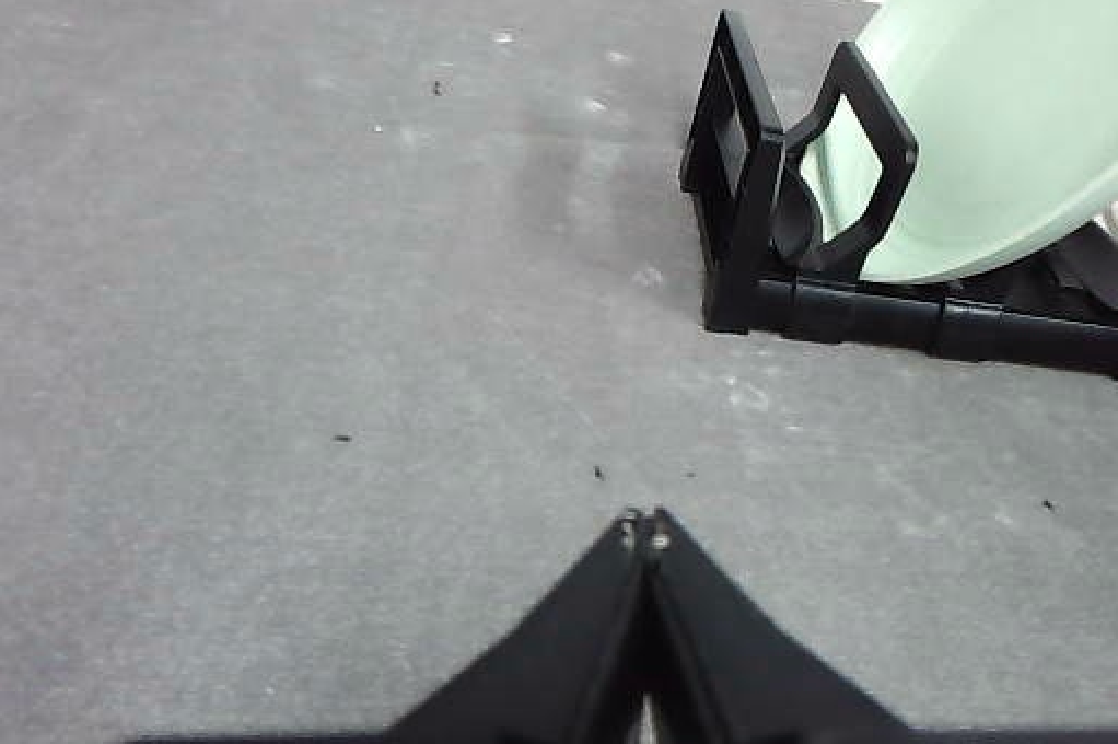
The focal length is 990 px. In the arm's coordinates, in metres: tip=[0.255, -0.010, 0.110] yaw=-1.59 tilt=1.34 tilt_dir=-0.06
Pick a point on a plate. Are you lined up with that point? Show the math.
Plate: pixel (1062, 40)
Going straight down, the gripper lands: below the image
Error right in the image ≈ 0.156 m
Error up in the image ≈ 0.278 m
Image right, in the arm's axes = (cos(yaw), sin(yaw)) = (cos(-1.59), sin(-1.59)) = (-0.019, -1.000)
Image up, in the arm's axes = (-sin(yaw), cos(yaw)) = (1.000, -0.019)
Move = error right * image right + error up * image up = 0.156 * (-0.019, -1.000) + 0.278 * (1.000, -0.019) = (0.275, -0.161) m
New position = tip + move = (0.255, -0.010) + (0.275, -0.161) = (0.530, -0.171) m
Length of the move = sqrt(0.275^2 + (-0.161)^2) = 0.319 m
Lined up (within 0.02 m)? 0.319 >= 0.02, so no
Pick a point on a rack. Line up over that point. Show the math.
Rack: pixel (1073, 307)
Going straight down, the gripper lands: below the image
Error right in the image ≈ 0.184 m
Error up in the image ≈ 0.237 m
Image right, in the arm's axes = (cos(yaw), sin(yaw)) = (cos(-1.59), sin(-1.59)) = (-0.019, -1.000)
Image up, in the arm's axes = (-sin(yaw), cos(yaw)) = (1.000, -0.019)
Move = error right * image right + error up * image up = 0.184 * (-0.019, -1.000) + 0.237 * (1.000, -0.019) = (0.234, -0.189) m
New position = tip + move = (0.255, -0.010) + (0.234, -0.189) = (0.489, -0.199) m
Length of the move = sqrt(0.234^2 + (-0.189)^2) = 0.301 m
Lined up to begin with (within 0.02 m)? 0.301 >= 0.02, so no
